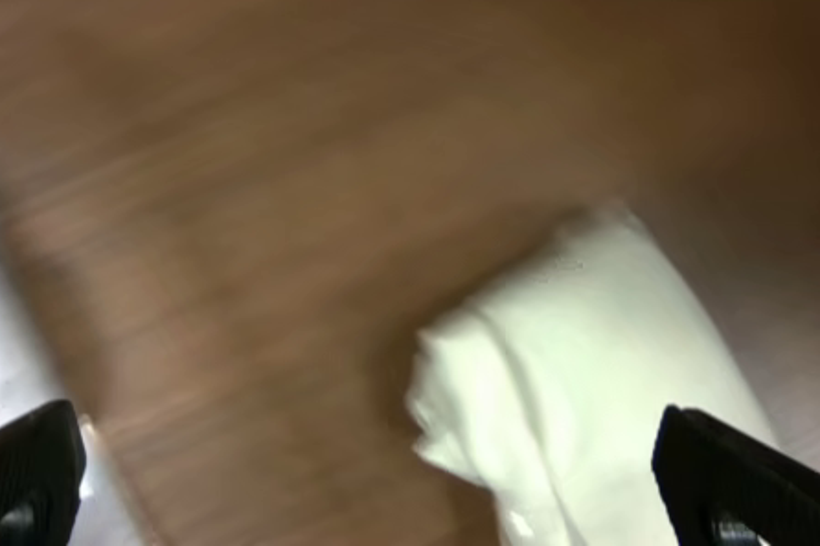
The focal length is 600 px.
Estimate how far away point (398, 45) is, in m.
0.361
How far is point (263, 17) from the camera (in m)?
0.361
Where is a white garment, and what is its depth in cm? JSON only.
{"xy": [558, 364], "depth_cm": 30.8}
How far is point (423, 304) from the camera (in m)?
0.346
